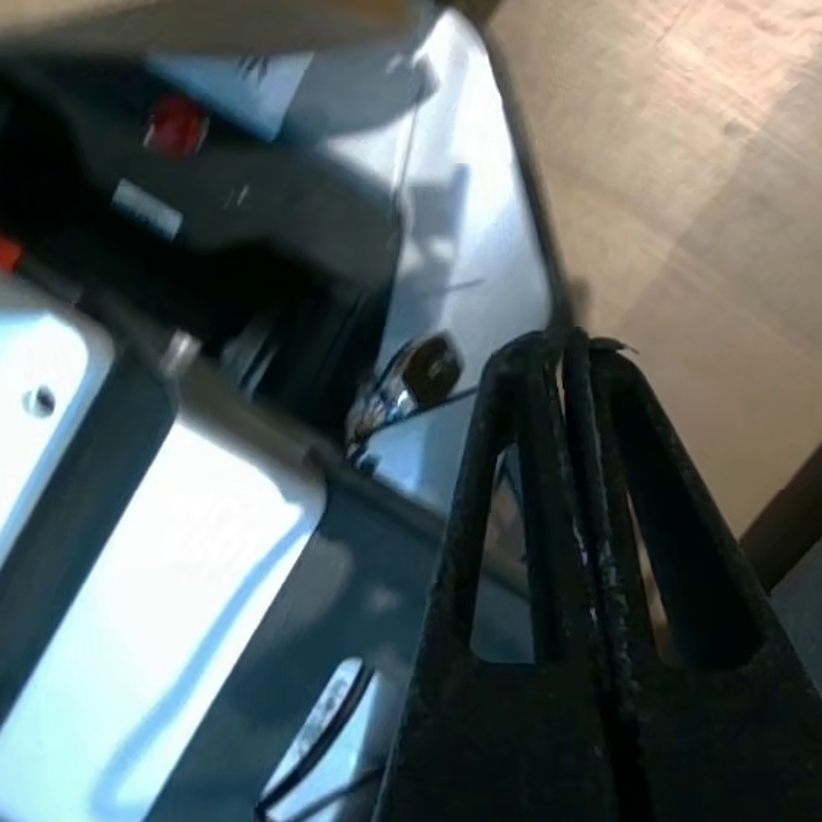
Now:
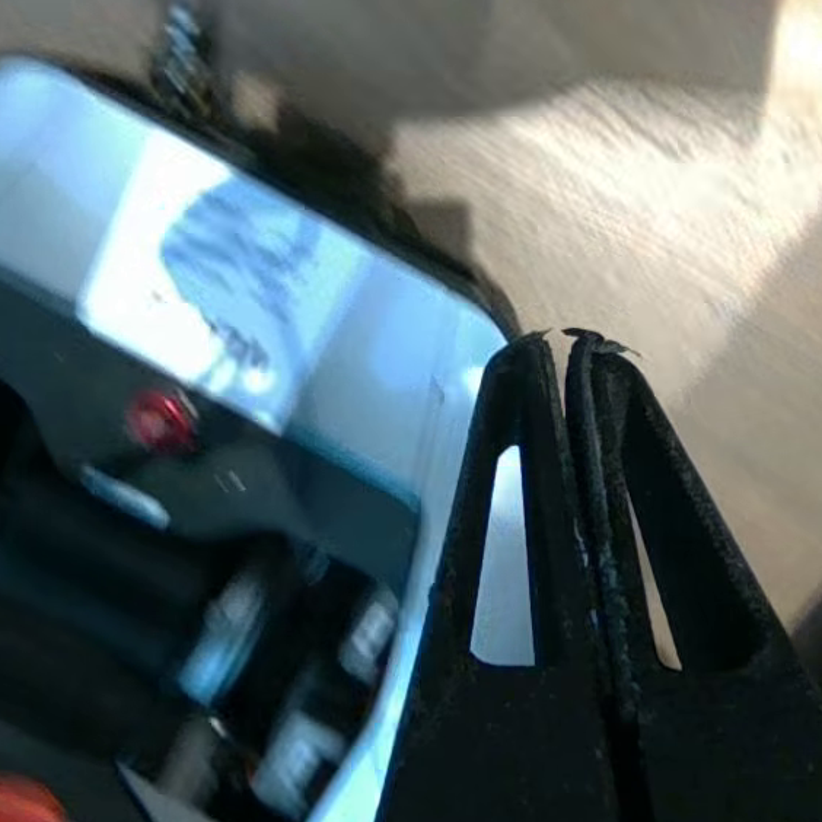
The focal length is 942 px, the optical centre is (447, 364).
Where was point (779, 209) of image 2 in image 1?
[793, 30]
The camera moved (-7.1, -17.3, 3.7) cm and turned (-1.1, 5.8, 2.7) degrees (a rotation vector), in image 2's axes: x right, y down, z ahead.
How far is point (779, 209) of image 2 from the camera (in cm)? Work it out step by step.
Same point in image 1: (793, 30)
Lens distortion: small
With the camera's turn undone = (793, 30) rotated by (1.1, -5.8, -2.7) degrees = (674, 7)
Disparity in y = 7 - 209 = -202 px
Pixels from centre = 7 - 364 = -357 px
Depth = (focal length · move down - pixels from centre · move ahead) / disparity = (942 · (-17.3) - (-357) · 3.7) / (-202) = (-16296.6 - (-1320.9)) / (-202) = -14975.7 / (-202) = 74.1 cm
